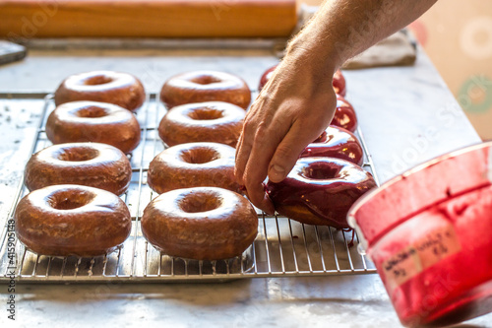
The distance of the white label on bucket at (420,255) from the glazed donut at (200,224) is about 222 mm.
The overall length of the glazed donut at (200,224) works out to 100 mm.
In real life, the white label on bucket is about 57 mm long.
